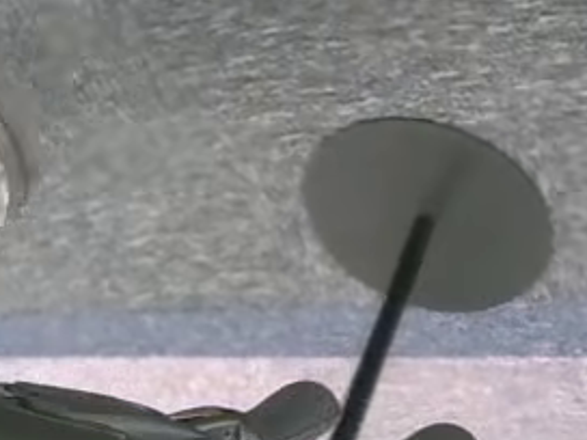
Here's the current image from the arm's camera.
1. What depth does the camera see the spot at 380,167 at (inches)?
42.9 in
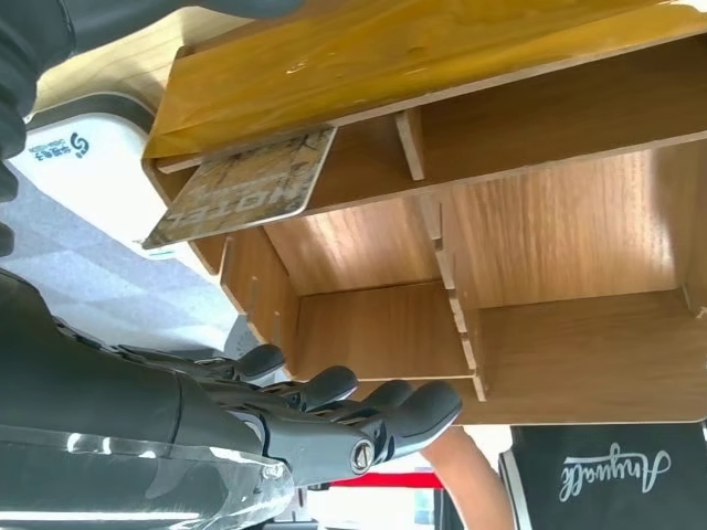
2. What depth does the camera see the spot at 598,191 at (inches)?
7.6 in
